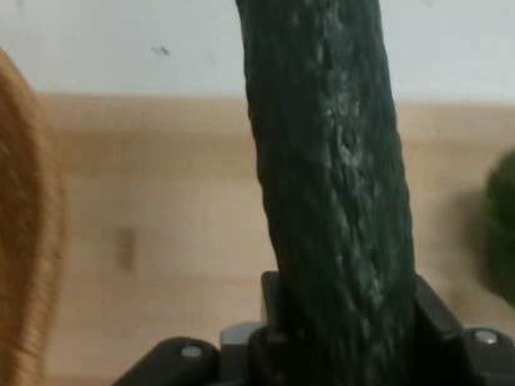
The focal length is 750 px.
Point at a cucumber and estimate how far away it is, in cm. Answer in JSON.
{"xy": [322, 107], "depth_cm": 14.1}
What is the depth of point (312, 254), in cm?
14.1
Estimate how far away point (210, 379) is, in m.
0.131
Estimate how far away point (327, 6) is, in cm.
14.2
